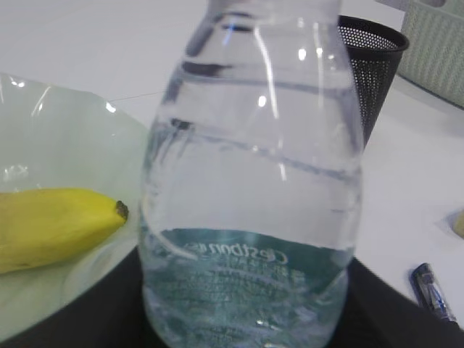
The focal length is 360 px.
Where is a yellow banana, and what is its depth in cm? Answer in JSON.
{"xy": [54, 225], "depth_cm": 16.7}
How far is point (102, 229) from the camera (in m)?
0.174
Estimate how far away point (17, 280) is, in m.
0.183
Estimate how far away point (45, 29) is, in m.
0.477
